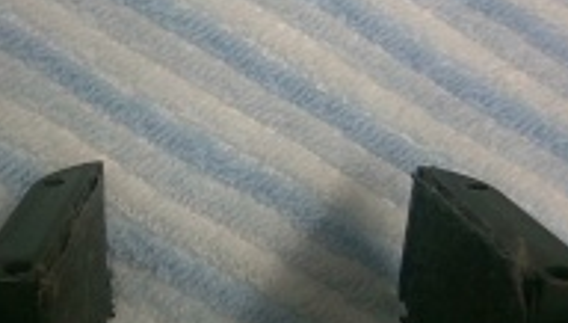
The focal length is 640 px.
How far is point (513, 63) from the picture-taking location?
0.167m

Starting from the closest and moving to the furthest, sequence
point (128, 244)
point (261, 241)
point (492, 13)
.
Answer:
point (128, 244) → point (261, 241) → point (492, 13)

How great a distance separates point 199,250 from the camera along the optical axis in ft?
0.434

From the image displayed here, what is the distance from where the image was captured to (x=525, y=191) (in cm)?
15.8

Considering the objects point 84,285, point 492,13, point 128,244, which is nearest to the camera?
point 84,285

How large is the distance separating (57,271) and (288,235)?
7.2 cm

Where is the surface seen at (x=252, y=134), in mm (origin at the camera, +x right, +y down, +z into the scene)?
(-7, -6, 143)

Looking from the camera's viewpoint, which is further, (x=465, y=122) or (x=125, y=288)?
(x=465, y=122)

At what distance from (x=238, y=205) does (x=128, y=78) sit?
3.7cm

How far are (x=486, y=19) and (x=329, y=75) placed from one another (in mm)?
44

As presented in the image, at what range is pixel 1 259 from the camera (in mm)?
72

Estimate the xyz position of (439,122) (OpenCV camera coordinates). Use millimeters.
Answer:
(36, -9, 157)

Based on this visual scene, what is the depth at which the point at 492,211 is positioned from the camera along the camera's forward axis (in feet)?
0.300

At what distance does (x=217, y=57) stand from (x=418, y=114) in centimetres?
4.9

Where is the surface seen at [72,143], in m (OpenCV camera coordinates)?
(-0.044, -0.004, 0.131)

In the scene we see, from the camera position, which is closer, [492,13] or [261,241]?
[261,241]

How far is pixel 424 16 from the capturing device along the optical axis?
0.533ft

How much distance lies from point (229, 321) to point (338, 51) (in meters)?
0.067

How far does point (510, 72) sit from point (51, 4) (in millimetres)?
110

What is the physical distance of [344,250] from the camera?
0.138 metres

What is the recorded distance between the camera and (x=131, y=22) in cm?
14.1

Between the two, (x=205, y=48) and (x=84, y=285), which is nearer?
(x=84, y=285)

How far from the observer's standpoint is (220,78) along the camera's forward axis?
0.473 ft
